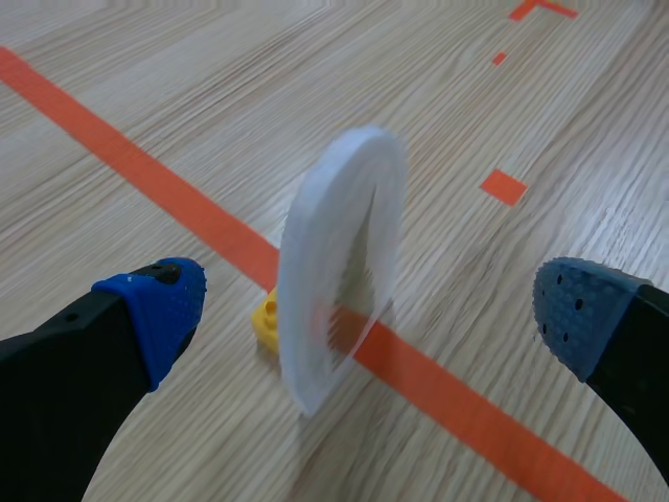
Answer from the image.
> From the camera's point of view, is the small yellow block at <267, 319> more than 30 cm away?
nope
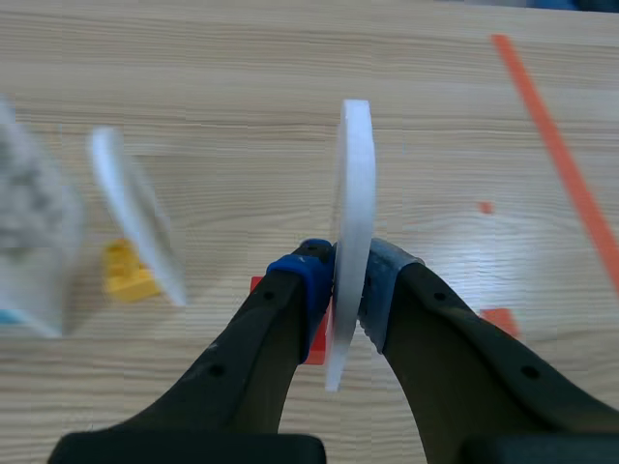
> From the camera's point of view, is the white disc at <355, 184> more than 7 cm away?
yep
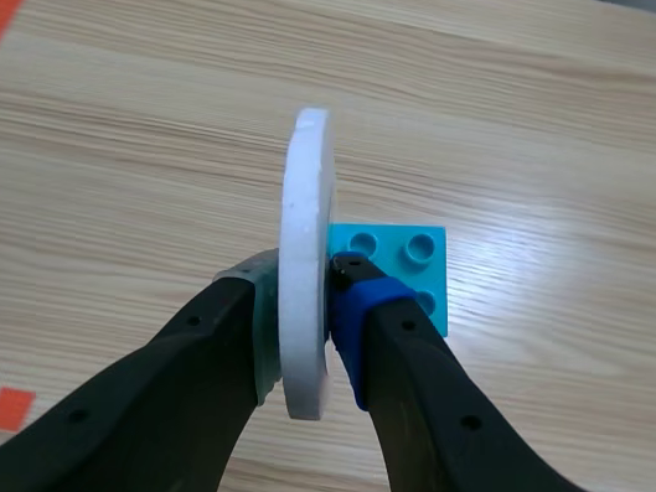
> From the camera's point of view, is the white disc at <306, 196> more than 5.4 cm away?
yep
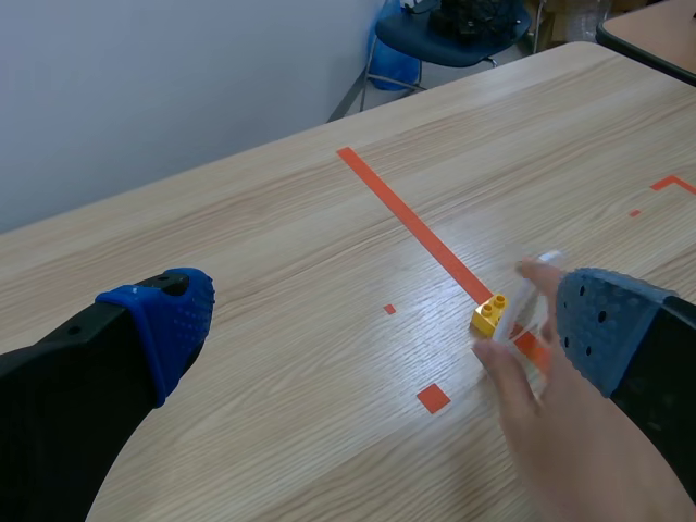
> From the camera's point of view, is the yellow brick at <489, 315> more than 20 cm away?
yep
